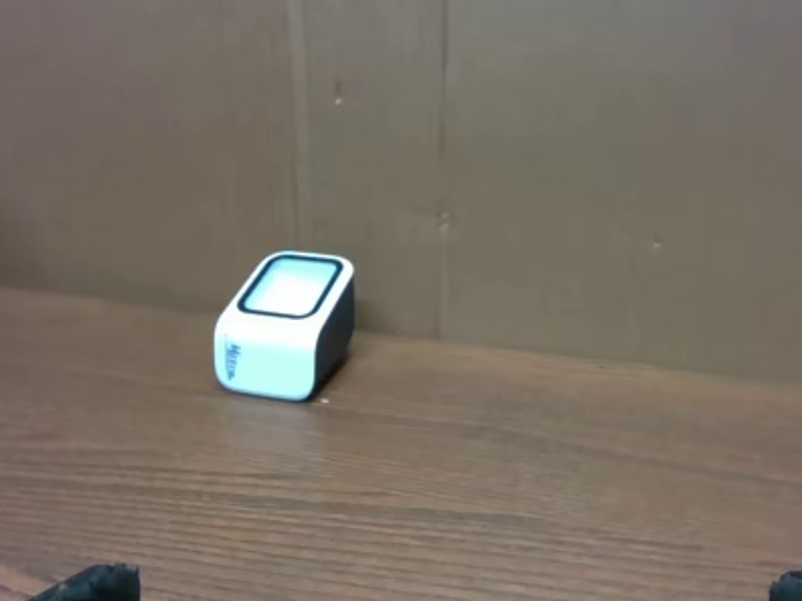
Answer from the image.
Measure the width of the white barcode scanner from the image. roughly 110 millimeters
